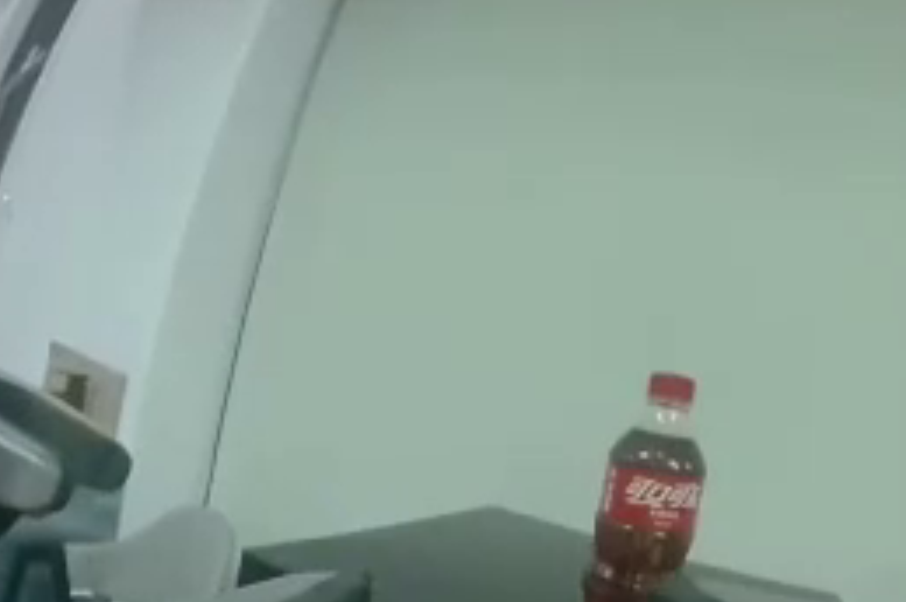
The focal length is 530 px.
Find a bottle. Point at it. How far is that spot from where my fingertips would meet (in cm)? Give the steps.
Where the fingertips would meet: at (478, 567), depth ≈ 10.7 cm
Bottle: at (652, 491), depth ≈ 28.6 cm
Forward = object depth - fingertip depth = 28.6 - 10.7 = 17.9 cm
Right of the fingertips ≈ 8.6 cm
Down from the fingertips ≈ 4.5 cm
Straight-line distance = √(forward² + right² + down²) = √(17.9² + 8.6² + 4.5²) = 20.4 cm
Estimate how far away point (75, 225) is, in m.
1.512
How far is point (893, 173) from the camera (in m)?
0.772
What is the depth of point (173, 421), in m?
1.183
